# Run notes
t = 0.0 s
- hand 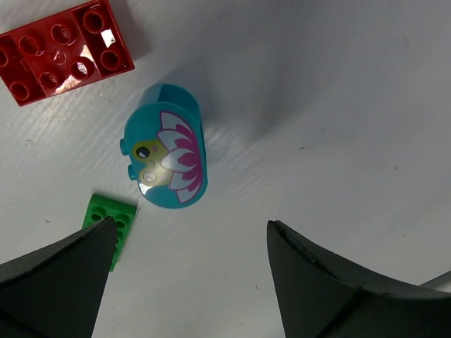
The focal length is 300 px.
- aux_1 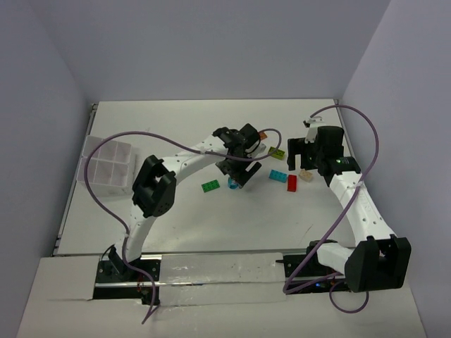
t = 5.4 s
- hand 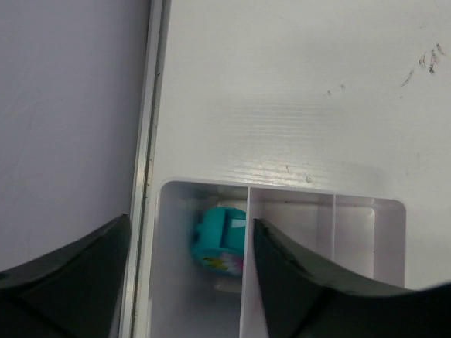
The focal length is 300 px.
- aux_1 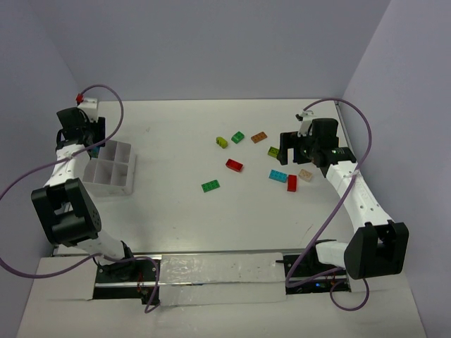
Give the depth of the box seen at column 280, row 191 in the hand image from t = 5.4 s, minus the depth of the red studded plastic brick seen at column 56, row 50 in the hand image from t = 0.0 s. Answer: 5.5 centimetres
